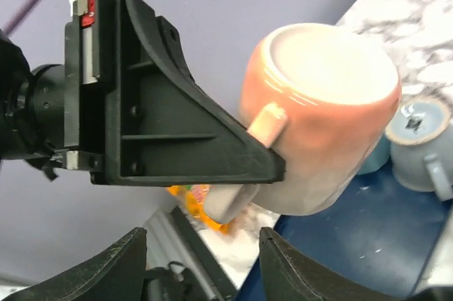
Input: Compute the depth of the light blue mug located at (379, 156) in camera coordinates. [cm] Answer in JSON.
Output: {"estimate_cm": 45.2}
